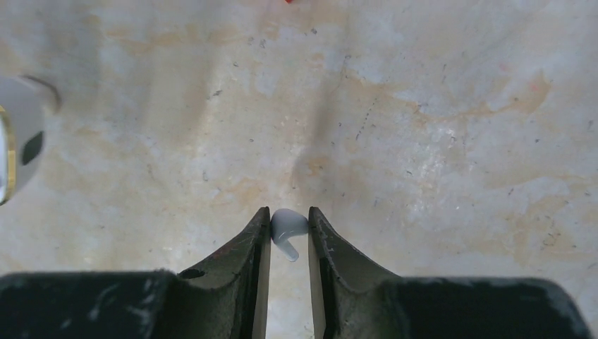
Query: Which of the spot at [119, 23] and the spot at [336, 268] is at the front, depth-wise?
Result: spot at [336, 268]
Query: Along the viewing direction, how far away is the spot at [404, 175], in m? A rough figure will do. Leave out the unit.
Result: 0.17
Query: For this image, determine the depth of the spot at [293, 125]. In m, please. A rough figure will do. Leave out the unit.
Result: 0.17
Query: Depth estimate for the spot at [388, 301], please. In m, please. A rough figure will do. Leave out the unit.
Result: 0.04
